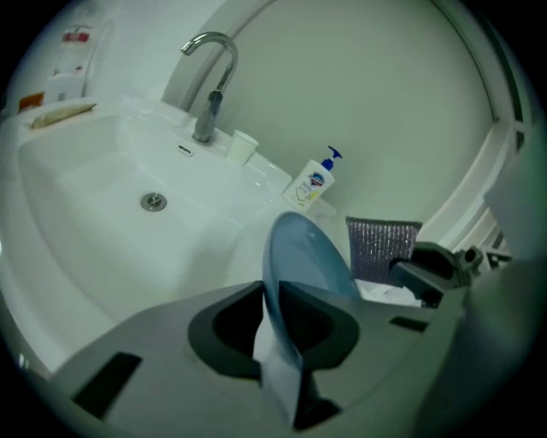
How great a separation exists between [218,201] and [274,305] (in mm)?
307

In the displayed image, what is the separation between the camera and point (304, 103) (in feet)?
1.255

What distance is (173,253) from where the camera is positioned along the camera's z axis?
0.225 m

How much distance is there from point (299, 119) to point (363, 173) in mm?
366

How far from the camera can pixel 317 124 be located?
1.382 feet

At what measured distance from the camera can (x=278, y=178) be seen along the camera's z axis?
396 millimetres

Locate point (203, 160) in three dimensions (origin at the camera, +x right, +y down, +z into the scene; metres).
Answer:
(-0.178, -0.150, 0.292)

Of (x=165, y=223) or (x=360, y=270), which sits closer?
(x=360, y=270)

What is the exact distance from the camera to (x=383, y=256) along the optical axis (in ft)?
0.427

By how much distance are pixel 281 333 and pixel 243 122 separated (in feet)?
1.985

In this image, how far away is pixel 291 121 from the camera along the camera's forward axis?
426 millimetres

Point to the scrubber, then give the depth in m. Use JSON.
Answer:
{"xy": [381, 249], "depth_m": 0.129}

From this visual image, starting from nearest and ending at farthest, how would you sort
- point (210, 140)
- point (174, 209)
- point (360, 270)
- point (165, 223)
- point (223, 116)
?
point (360, 270) → point (165, 223) → point (174, 209) → point (210, 140) → point (223, 116)

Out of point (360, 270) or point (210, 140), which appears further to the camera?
point (210, 140)

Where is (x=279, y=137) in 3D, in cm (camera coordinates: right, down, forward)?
(2.3, -32.3, 46.1)

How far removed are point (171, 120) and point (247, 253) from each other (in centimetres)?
46.7

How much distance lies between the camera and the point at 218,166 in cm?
30.5

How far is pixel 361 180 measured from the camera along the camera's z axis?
1.706 feet

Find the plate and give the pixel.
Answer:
[303,256]
